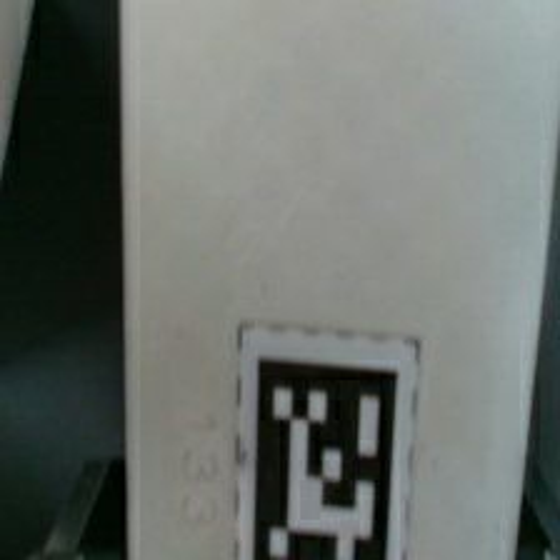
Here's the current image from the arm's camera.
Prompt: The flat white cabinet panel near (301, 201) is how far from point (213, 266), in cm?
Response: 1.4 cm

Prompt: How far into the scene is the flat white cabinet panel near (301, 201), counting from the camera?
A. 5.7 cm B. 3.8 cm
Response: A.

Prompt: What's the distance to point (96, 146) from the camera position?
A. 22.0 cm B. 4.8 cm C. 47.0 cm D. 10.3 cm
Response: D.

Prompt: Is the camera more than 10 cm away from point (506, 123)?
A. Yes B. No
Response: B.

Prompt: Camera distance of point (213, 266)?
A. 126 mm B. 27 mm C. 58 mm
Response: C.

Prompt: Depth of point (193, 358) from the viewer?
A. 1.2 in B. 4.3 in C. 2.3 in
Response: C.

